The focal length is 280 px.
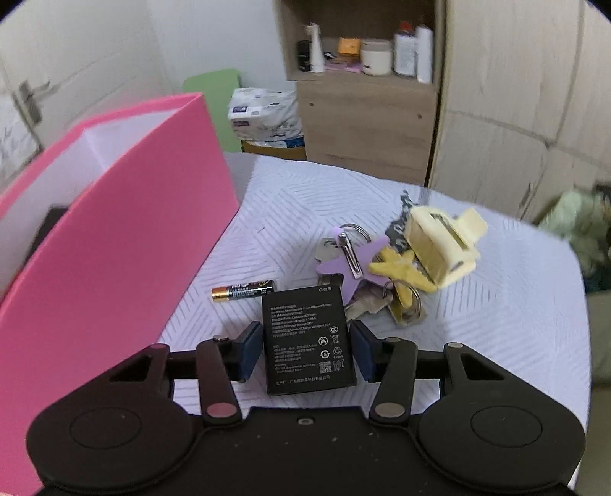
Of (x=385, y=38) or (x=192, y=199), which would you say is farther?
(x=385, y=38)

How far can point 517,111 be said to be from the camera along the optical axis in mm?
566

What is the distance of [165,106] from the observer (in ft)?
0.586

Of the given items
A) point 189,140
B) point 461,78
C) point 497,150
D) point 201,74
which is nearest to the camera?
point 189,140

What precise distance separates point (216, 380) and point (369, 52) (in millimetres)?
959

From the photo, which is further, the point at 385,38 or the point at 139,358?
the point at 385,38

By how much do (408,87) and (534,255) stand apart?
74.2 cm

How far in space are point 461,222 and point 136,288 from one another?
0.723ft

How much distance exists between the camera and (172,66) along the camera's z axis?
1.166 m

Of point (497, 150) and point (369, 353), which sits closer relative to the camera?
point (369, 353)

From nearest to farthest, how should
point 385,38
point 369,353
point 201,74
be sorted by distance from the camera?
point 369,353 → point 385,38 → point 201,74

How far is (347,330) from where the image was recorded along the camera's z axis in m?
0.131

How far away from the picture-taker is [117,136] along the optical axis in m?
0.221

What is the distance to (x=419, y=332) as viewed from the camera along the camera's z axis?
6.47 inches

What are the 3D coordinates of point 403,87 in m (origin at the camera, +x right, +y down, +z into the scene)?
(0.295, -0.531, 0.700)

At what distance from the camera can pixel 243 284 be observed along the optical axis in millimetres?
193

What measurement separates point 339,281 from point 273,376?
85 mm

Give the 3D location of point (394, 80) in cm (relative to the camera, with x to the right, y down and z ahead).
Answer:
(27.9, -57.4, 72.5)

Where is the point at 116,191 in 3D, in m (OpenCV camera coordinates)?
(-0.097, -0.037, 0.118)

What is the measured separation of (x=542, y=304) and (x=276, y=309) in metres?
0.196

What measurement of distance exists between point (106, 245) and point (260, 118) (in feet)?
3.705

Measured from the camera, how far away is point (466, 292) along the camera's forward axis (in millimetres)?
176

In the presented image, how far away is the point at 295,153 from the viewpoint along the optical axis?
1.214 metres
